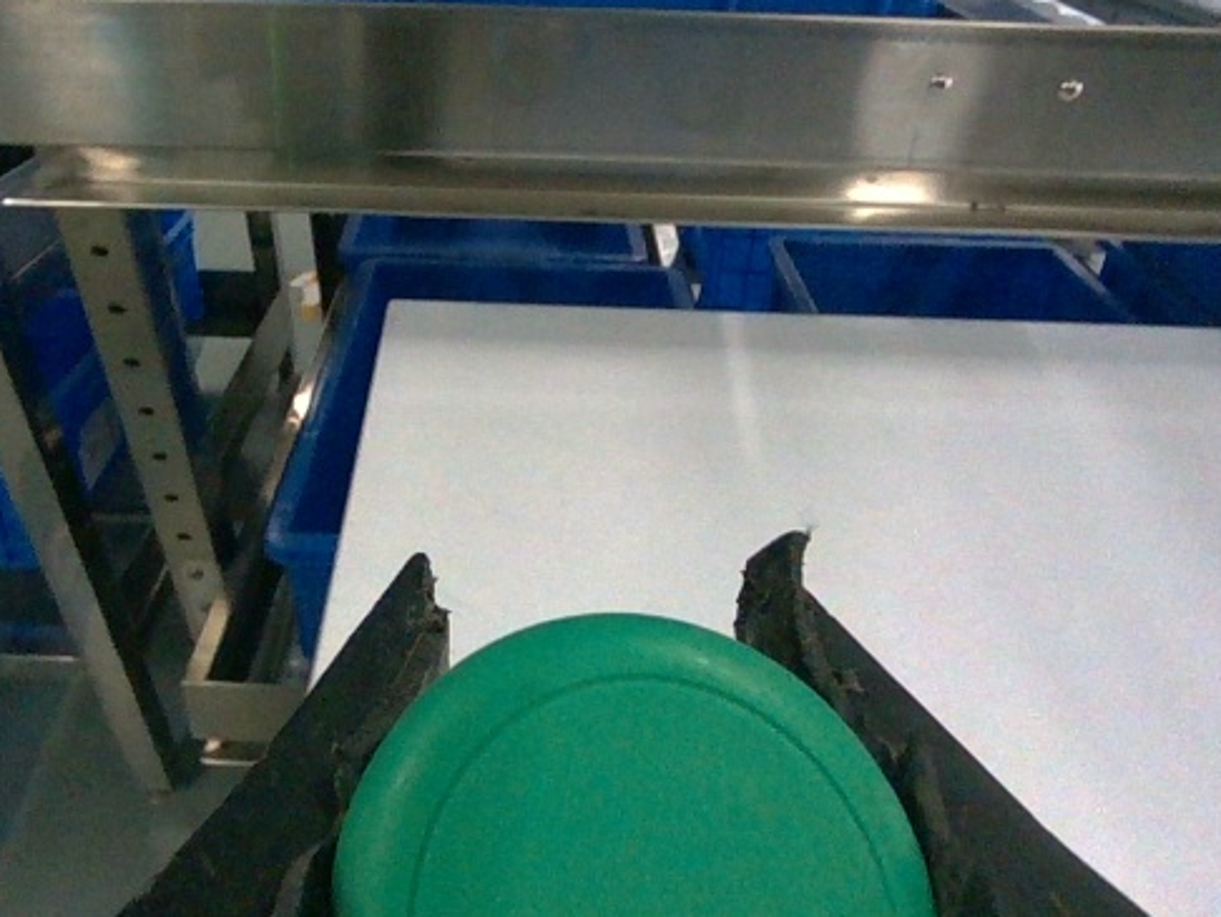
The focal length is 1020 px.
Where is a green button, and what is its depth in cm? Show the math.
Pixel: (631, 792)
Opposite edges: (363, 777), (888, 777)
Size in pixels = 888 − 363 = 525 px
Physical size ≈ 3.5 cm
Depth = focal length × physical size ÷ size in pixels = 1020 × 3.5 ÷ 525 = 6.8 cm
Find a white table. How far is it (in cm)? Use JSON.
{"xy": [862, 466], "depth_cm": 46.8}
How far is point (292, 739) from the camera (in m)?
0.069
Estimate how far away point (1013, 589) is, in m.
0.416
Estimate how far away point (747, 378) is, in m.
0.514
